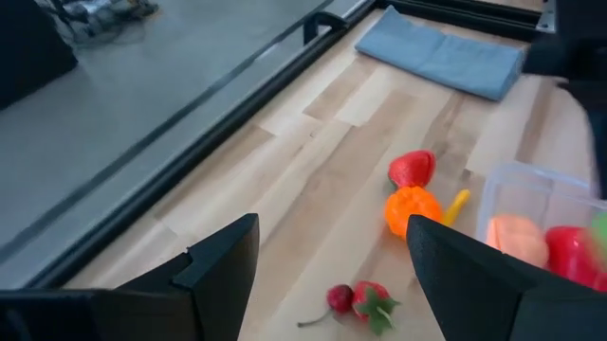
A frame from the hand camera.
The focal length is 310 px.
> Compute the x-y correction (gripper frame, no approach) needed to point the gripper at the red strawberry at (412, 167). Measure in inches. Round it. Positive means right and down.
[4, 2]
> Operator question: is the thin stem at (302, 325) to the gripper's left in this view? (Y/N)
Y.
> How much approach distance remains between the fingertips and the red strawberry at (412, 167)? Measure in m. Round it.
0.20
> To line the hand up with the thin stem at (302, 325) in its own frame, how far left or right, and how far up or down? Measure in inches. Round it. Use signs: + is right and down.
[-1, 6]
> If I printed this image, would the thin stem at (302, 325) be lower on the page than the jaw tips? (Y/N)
Y.
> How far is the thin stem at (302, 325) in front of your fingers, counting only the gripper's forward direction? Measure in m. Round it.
0.11
